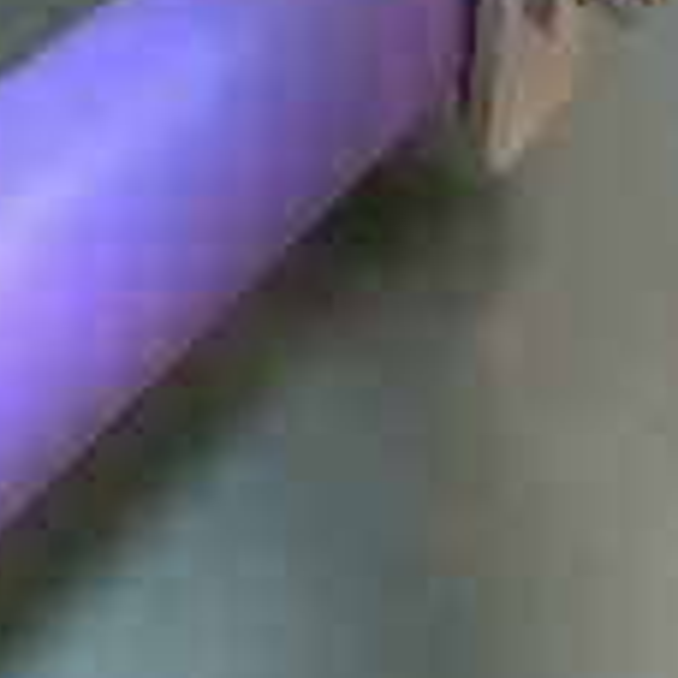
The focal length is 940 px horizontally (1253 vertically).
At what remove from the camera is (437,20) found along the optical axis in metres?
0.13

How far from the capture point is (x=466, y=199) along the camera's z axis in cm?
15.7

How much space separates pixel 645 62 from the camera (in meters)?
0.17

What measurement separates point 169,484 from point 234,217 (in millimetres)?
33

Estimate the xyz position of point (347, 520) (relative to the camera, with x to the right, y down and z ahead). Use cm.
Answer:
(0.1, 1.9, 13.3)

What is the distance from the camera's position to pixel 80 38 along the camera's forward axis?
0.390ft

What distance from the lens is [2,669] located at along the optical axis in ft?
0.41

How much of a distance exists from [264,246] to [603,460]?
55mm

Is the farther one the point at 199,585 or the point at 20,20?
the point at 20,20

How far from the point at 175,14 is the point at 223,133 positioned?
1.4cm

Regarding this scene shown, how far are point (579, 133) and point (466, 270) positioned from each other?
0.03 metres

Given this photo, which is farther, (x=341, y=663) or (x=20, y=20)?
(x=20, y=20)

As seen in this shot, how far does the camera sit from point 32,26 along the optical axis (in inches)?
6.68

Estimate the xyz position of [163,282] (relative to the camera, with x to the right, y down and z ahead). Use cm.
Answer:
(-2.2, -0.5, 11.6)

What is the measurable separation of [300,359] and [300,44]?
3.9 centimetres

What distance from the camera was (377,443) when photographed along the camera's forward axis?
0.454 feet

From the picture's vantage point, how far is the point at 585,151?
0.530 ft

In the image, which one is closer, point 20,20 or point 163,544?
point 163,544

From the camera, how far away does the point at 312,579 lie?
0.13 metres

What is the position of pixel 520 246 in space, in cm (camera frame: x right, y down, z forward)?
(3.0, -1.2, 15.3)

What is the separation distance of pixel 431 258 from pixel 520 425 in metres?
0.03
